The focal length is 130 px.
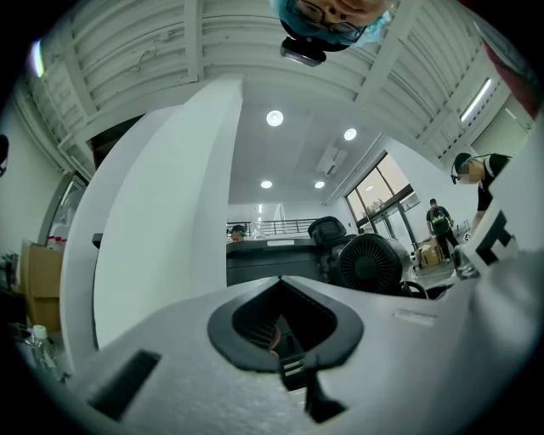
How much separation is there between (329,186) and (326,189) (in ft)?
0.837

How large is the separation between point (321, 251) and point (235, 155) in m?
4.959

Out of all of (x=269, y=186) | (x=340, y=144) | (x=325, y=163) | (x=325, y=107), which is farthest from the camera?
(x=269, y=186)

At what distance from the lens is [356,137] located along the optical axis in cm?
402.7

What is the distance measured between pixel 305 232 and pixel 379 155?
4557mm

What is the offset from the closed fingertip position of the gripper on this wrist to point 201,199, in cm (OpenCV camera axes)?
(-13.7, -8.2, 9.5)

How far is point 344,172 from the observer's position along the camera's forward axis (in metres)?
5.447

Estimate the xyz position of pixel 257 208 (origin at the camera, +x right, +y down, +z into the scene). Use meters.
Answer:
(-0.883, -0.373, 6.535)

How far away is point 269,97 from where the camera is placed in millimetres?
3005

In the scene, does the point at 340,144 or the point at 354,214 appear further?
the point at 354,214

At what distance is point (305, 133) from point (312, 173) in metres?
1.891

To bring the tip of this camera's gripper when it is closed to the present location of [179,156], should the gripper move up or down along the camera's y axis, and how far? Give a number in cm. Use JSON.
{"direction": "up", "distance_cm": 18.2}

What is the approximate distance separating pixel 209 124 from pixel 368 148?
6150mm

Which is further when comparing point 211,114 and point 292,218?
point 292,218

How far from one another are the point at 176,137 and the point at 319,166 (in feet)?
18.903

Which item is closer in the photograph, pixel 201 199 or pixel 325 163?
pixel 201 199

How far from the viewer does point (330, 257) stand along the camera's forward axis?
81.8cm

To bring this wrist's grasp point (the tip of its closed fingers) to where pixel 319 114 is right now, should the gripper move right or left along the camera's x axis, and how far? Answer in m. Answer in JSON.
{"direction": "right", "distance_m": 1.444}

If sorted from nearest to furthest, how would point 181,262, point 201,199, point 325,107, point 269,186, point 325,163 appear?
point 181,262 < point 201,199 < point 325,107 < point 325,163 < point 269,186

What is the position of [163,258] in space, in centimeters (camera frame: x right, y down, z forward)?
(-15.9, 6.1, 14.4)

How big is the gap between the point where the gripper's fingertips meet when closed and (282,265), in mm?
511

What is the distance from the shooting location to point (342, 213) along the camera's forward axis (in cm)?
628.0

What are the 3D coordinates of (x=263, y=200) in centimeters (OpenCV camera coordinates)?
(-63.5, -78.3, 667.2)

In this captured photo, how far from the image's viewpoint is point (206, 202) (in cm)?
23.3

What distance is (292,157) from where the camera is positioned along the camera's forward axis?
192.23 inches

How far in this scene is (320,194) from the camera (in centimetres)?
666.3

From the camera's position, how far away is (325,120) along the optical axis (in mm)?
3624
